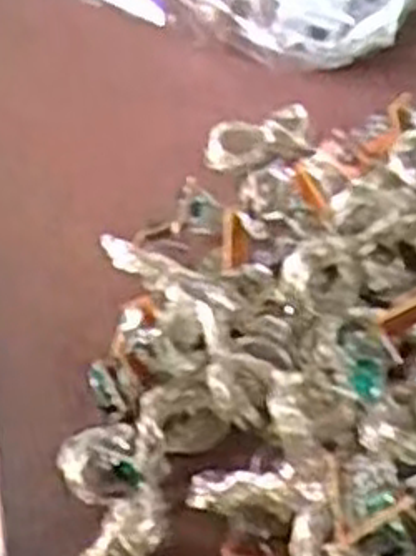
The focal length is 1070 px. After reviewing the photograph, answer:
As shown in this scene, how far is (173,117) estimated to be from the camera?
478 mm

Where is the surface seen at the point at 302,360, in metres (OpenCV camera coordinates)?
(0.030, 0.026, 0.338)

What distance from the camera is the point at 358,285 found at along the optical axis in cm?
36.1

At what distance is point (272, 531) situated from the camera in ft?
0.96

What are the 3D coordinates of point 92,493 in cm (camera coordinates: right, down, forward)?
(-3.3, 6.2, 30.9)

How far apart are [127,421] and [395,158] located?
0.431 feet

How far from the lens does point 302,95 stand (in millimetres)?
463

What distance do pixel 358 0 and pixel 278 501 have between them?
0.23 m

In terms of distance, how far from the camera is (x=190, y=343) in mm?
334

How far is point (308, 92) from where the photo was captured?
0.47 m

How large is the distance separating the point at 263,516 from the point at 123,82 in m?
0.25

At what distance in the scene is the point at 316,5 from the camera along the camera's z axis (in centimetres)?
43.8

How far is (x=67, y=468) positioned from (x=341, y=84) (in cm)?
24.0

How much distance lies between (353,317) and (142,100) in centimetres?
18.4

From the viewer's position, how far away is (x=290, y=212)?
361 millimetres

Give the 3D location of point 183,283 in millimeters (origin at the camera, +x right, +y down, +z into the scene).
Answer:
(-8, 2, 356)

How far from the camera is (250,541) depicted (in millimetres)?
292
